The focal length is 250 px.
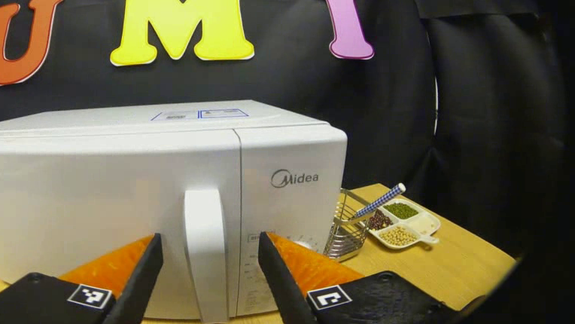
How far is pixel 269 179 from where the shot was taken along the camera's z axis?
0.141 m

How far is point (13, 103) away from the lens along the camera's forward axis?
26.7 cm

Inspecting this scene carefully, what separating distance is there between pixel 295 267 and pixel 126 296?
7.9 centimetres

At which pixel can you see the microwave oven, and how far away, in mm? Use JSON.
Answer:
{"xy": [130, 202], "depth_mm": 114}

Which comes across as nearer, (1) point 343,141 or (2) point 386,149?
(1) point 343,141

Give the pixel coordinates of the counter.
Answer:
[461,266]

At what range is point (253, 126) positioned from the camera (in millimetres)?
146

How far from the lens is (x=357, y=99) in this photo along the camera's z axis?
24.91 inches

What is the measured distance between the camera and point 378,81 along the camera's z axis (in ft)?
2.116

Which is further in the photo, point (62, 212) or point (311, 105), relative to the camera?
point (311, 105)

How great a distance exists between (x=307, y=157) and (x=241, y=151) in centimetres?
4.1

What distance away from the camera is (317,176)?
153 mm

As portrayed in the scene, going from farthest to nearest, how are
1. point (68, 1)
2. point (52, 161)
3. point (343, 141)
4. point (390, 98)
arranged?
point (390, 98) > point (68, 1) > point (343, 141) > point (52, 161)

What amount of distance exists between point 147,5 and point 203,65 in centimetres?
23.3

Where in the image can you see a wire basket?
[345, 228]

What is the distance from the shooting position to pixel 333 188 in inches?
6.38

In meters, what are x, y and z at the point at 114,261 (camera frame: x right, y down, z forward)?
(-0.082, 0.064, 0.091)

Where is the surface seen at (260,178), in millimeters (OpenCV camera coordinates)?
(-15, 11, 138)

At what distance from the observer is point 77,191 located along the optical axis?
98 millimetres

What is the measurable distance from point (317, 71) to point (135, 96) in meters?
0.455
